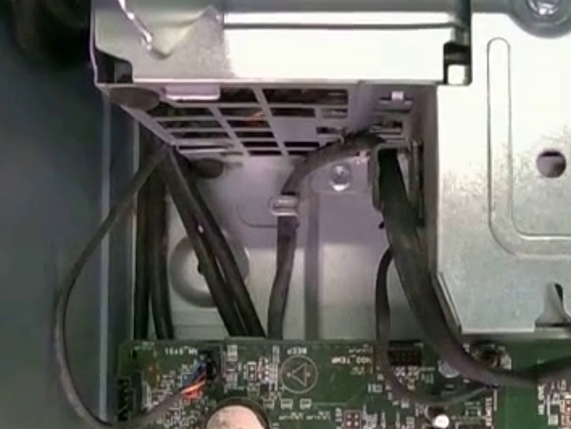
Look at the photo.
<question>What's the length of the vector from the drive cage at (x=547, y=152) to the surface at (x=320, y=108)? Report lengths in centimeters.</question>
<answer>5.7</answer>
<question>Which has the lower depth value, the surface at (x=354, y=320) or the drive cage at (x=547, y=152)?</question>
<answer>drive cage at (x=547, y=152)</answer>
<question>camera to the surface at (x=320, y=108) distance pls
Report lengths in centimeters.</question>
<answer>16.2</answer>
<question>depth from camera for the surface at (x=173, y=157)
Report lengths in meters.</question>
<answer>0.220</answer>
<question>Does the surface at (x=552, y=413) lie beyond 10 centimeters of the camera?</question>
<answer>Yes</answer>
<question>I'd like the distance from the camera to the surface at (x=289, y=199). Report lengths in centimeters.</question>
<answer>22.8</answer>
